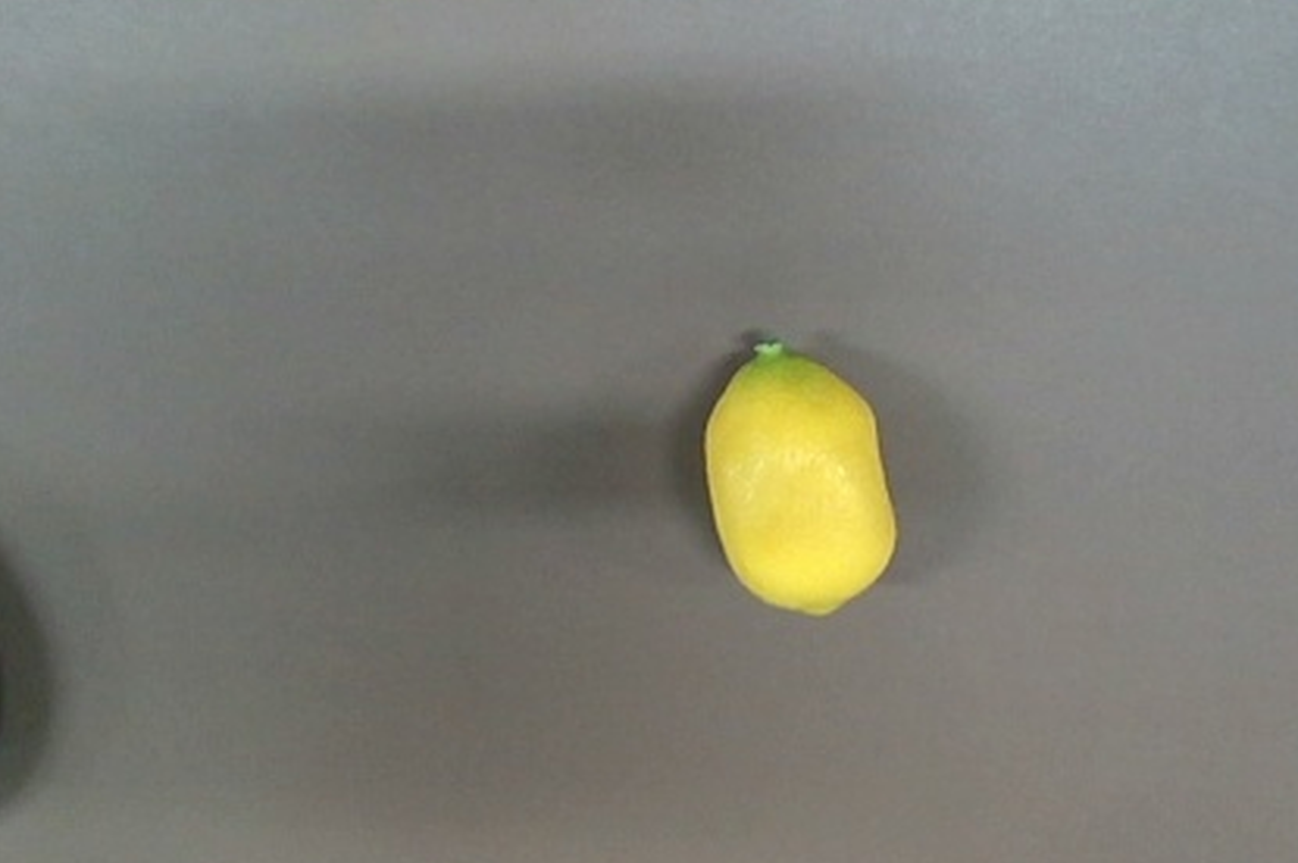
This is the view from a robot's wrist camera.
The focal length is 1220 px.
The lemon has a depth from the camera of 0.38 m.
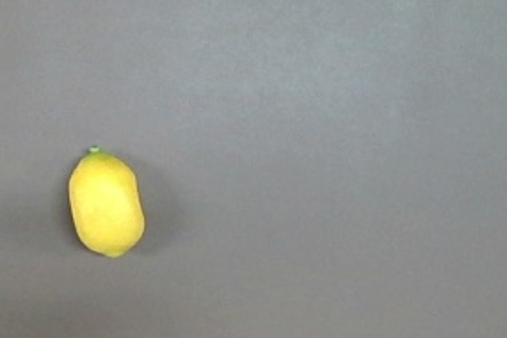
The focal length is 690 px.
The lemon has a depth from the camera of 0.56 m.
